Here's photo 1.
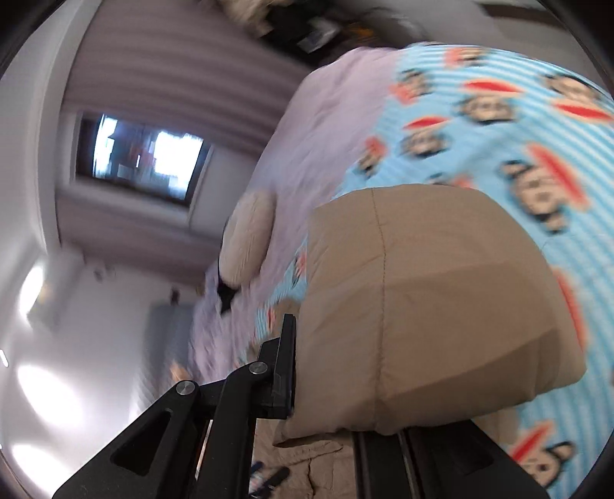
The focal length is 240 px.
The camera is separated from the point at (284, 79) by 1.2 m.
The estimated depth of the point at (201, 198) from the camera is 1.8 m.
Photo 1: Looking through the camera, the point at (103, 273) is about 1.7 m away.
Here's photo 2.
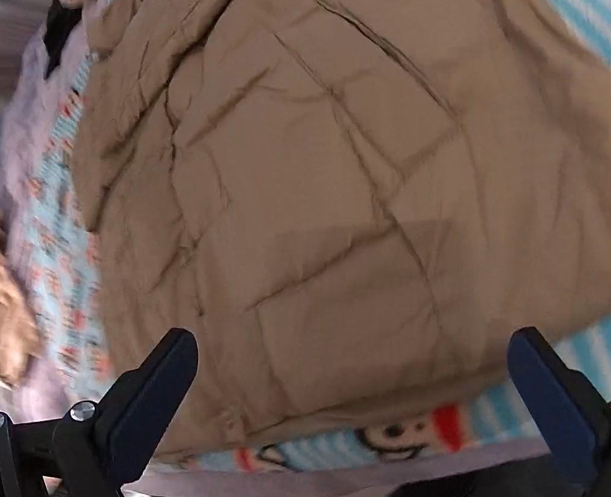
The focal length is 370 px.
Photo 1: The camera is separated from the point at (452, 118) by 0.2 m.
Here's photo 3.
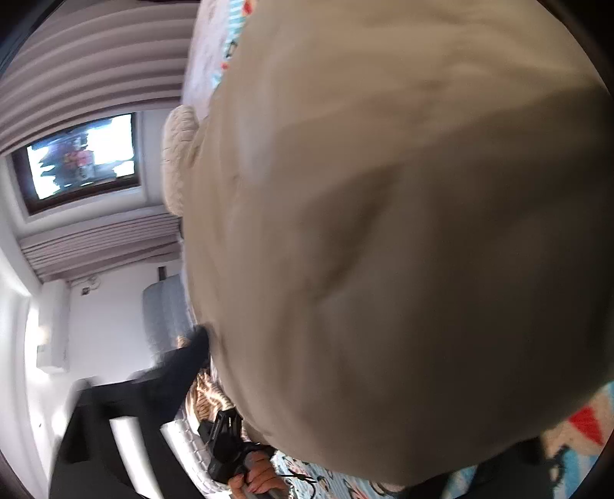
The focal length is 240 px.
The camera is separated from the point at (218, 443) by 0.3 m.
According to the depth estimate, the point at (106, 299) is 1.7 m from the camera.
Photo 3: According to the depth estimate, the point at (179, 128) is 0.5 m from the camera.
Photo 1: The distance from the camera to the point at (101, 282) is 1.7 m.
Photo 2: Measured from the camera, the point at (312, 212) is 0.2 m away.
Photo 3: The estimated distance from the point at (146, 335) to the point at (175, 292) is 0.4 m.
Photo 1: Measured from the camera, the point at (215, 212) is 1.9 m away.
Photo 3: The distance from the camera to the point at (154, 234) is 1.8 m.
